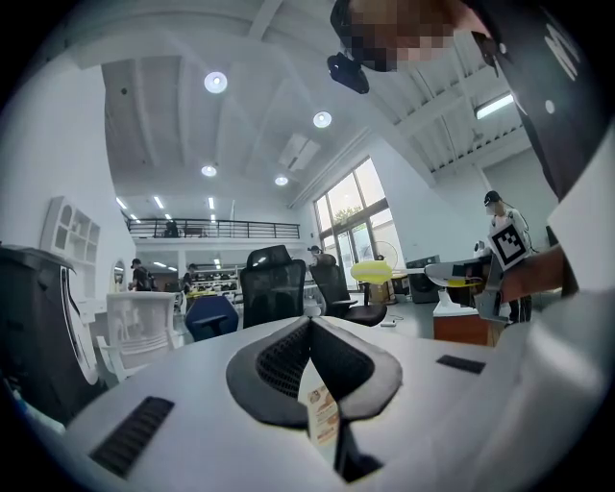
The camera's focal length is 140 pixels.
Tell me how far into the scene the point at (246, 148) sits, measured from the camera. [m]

4.44m

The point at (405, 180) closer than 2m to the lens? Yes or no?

No

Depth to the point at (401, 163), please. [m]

3.22m

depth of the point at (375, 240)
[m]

4.36m

